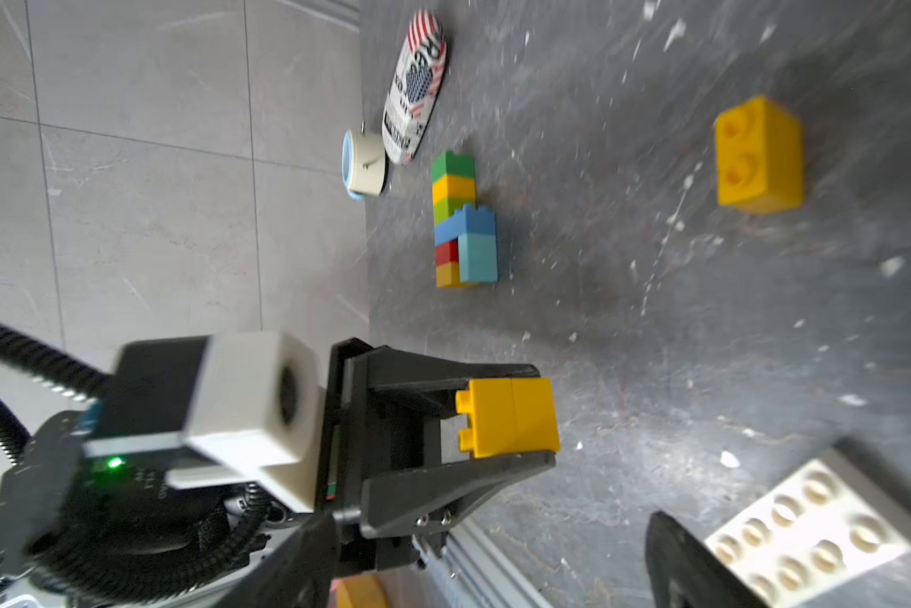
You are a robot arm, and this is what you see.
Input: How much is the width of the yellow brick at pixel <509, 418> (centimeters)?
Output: ~4.1 centimeters
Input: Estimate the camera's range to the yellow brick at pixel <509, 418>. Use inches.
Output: ~6.4 inches
